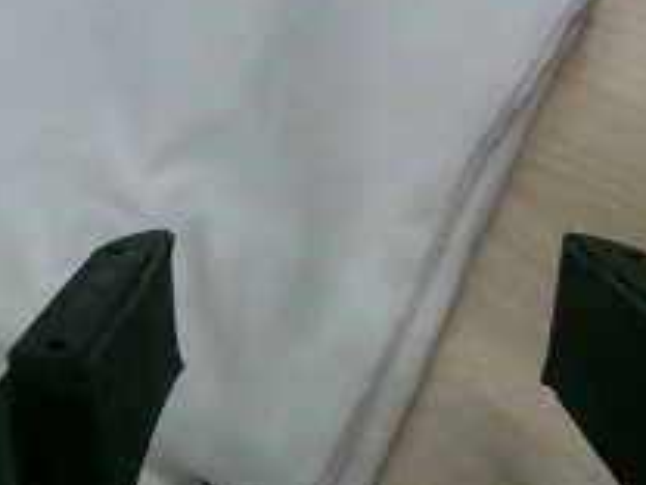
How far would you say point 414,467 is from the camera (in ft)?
0.42

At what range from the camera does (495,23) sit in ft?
0.61

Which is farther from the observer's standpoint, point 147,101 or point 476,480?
point 147,101

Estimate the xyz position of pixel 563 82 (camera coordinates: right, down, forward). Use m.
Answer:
(0.062, -0.041, 0.176)

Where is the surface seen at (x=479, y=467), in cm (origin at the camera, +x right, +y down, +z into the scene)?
(2.9, 4.2, 12.9)

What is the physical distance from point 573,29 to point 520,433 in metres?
0.11

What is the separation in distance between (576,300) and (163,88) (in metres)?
0.13

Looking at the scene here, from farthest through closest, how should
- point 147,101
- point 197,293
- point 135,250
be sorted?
point 147,101, point 197,293, point 135,250

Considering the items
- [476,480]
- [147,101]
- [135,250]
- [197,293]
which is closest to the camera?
[135,250]

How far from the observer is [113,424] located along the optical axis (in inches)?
2.84

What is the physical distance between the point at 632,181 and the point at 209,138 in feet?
0.34

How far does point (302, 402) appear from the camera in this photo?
0.440 feet

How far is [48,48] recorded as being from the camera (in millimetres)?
193

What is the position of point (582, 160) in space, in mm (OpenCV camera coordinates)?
(62, -20, 163)

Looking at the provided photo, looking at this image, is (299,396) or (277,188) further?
(277,188)

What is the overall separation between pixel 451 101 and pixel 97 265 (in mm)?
112

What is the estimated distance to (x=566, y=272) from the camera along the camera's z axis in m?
0.10

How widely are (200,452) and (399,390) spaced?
0.04 meters

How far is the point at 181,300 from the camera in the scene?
5.83 inches

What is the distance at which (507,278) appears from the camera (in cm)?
14.8

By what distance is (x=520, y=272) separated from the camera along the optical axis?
149mm

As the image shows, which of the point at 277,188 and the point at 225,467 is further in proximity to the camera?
the point at 277,188

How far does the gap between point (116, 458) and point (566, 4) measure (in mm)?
163
